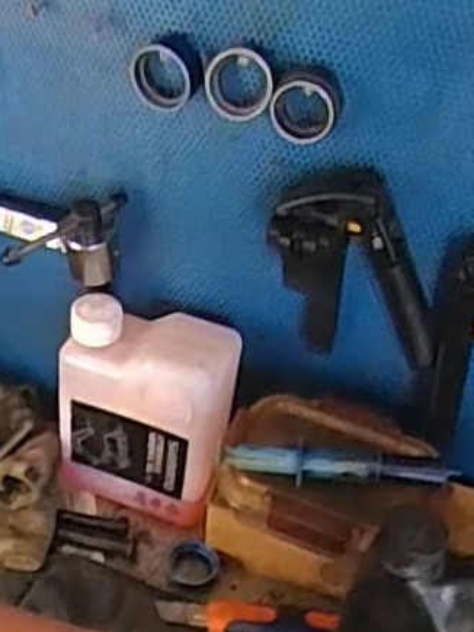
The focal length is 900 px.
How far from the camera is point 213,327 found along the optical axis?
0.646 m

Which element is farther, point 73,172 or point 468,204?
point 73,172

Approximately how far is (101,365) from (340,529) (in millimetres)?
200

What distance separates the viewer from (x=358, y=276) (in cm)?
59.3

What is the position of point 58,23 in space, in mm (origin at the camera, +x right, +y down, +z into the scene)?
(-111, -180, 571)

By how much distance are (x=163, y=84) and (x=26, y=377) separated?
300mm

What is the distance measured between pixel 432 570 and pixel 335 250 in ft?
0.659

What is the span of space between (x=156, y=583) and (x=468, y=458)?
249mm

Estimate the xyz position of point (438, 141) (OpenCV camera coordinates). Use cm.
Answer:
(11.4, -9.8, 54.4)

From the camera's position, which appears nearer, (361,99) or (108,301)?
(361,99)

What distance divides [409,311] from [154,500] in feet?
0.823

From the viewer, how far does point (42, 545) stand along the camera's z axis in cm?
65.7

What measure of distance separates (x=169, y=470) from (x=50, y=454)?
0.104 metres

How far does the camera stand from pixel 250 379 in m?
0.674

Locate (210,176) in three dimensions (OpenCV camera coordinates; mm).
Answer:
(-18, -89, 593)

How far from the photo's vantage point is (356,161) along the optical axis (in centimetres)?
55.9

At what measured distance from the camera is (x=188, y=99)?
0.561 meters

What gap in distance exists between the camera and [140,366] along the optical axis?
62.3 centimetres

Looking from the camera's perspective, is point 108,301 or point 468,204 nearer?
point 468,204

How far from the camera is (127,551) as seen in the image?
68.0 centimetres

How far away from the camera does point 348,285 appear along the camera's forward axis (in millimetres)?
599
